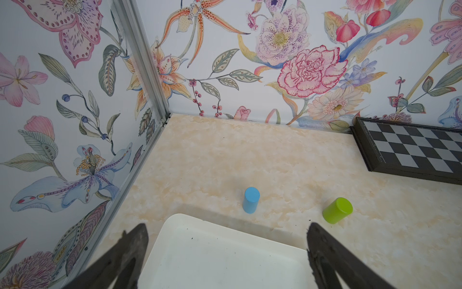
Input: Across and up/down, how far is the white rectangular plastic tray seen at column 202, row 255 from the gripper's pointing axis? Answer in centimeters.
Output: It's 4.7 centimeters left and 21.9 centimeters down.
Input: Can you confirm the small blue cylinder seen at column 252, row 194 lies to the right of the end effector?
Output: Yes.
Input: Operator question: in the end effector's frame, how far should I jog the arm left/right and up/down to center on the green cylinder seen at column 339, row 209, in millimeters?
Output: The alignment correction needed for the green cylinder seen at column 339, row 209 in the gripper's frame is 203 millimeters right and 151 millimeters down.
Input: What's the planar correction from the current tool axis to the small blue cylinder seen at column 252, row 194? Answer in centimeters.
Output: It's 4.6 centimeters right and 13.9 centimeters down in the gripper's frame.
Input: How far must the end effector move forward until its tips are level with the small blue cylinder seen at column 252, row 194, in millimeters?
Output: It's 173 millimeters.
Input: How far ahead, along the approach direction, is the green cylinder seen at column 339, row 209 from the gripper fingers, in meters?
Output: Roughly 0.150 meters.
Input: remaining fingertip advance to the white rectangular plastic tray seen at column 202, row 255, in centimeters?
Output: Looks like 11.3 centimeters.
